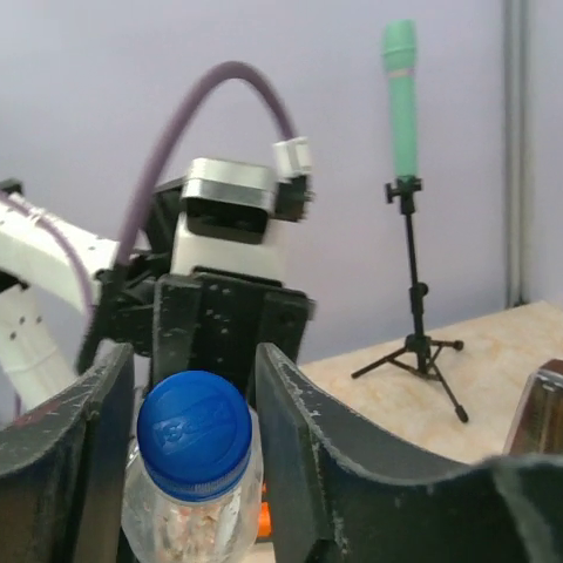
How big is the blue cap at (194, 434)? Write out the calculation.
Actual size ≈ 3.2 cm
Edges: (194, 371), (194, 501)
Apparent size = 501 - 371 = 130 px
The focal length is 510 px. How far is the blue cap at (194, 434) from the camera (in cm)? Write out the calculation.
Depth = focal length × actual size / apparent size = 510 × 3.2 / 130 = 12.6 cm
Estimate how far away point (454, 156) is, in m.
0.854
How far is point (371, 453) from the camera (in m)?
0.073
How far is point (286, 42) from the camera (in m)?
0.759
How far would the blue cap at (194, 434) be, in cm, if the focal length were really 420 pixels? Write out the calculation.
Depth = focal length × actual size / apparent size = 420 × 3.2 / 130 = 10.3 cm
